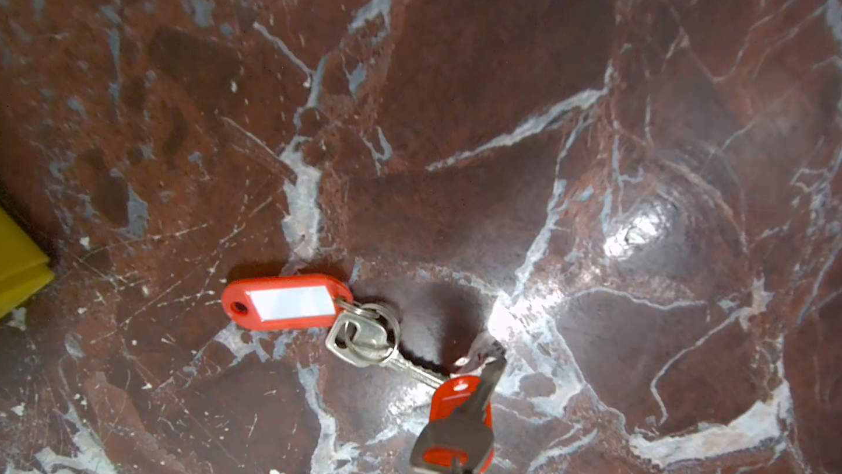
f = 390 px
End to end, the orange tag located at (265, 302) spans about five centimetres.
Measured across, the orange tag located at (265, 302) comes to two centimetres.
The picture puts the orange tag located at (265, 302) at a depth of fifteen centimetres.
